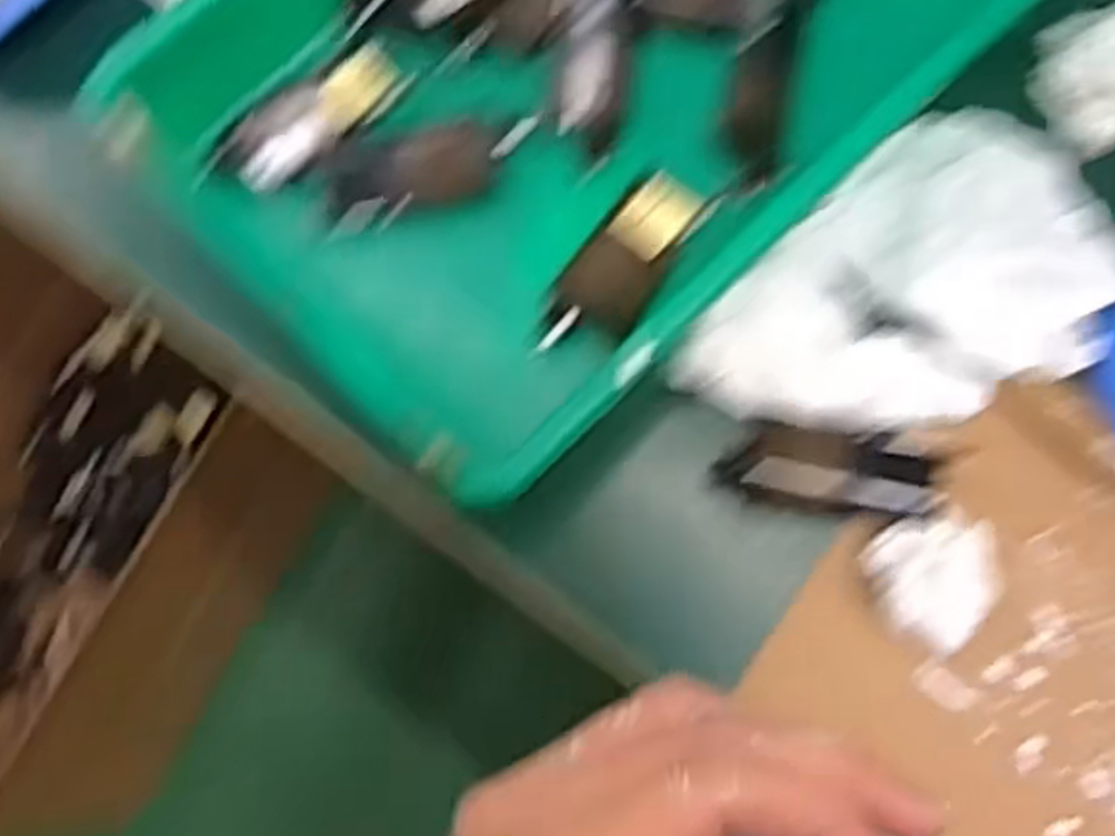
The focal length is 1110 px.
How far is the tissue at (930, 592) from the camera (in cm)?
42.5
